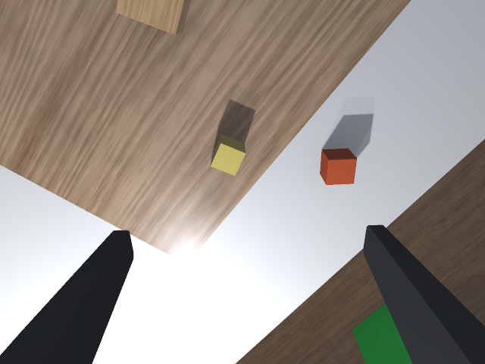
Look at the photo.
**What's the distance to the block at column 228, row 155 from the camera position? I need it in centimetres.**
About 31.5 cm.

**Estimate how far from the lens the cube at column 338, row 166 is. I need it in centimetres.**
32.3 cm or so.

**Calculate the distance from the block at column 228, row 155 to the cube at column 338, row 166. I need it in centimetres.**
My estimate is 10.6 cm.

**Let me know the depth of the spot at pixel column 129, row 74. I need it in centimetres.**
Roughly 30.4 cm from the viewpoint.

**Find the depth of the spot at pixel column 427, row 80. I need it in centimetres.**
The depth is 31.7 cm.

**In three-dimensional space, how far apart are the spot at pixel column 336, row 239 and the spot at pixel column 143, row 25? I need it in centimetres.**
Roughly 30.0 cm in a straight line.

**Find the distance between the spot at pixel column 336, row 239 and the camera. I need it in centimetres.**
Roughly 39.6 cm from the viewpoint.

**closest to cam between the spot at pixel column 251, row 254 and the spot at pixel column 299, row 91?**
It looks like the spot at pixel column 299, row 91 is nearer.

